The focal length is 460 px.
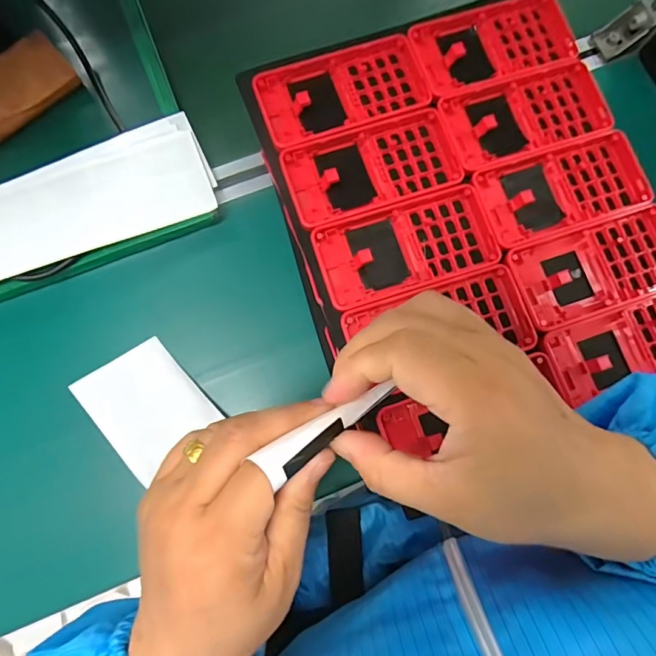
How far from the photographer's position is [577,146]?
1.121 feet

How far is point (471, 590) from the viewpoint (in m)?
0.19

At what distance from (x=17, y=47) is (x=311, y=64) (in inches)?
12.20

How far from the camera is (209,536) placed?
0.17m

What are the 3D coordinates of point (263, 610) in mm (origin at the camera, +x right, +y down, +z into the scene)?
(-25, 110, 178)

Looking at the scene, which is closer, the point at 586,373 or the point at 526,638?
the point at 526,638

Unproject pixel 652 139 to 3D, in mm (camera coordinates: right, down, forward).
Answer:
(372, -217, 523)

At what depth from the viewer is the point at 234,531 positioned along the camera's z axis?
170 millimetres

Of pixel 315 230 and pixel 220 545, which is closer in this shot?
pixel 220 545

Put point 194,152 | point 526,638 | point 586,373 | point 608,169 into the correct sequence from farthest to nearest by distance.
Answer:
point 194,152, point 608,169, point 586,373, point 526,638

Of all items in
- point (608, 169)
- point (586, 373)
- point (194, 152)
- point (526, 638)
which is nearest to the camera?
point (526, 638)

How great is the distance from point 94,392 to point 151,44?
36.6 cm

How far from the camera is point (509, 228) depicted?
0.33m

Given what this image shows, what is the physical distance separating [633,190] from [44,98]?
20.97 inches

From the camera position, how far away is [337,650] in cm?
18.3

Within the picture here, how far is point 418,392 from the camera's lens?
16.2 centimetres

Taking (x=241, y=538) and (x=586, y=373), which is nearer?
(x=241, y=538)

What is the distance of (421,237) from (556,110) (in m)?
0.15

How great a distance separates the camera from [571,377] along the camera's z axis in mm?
308

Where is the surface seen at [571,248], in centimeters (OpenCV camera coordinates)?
(17.7, -5.7, 33.0)

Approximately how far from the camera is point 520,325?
12.26 inches

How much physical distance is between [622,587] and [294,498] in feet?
0.44

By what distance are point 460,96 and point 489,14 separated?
7.9cm
